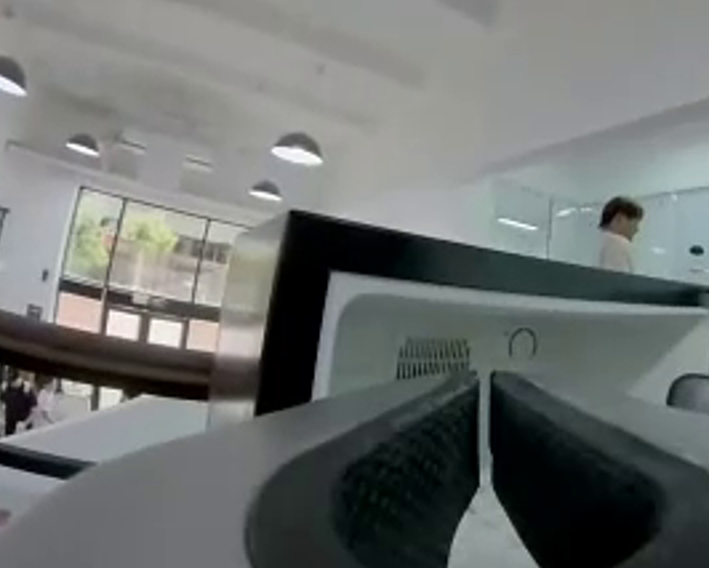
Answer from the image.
> Check: pixel (649,385) nearer than 10 cm to camera? Return a boolean.
false
> What depth would a depth sensor at the camera report for pixel (603,305)?
22.2 cm
> Check which of pixel (531,436) and pixel (606,489) is farther from the camera.
pixel (531,436)
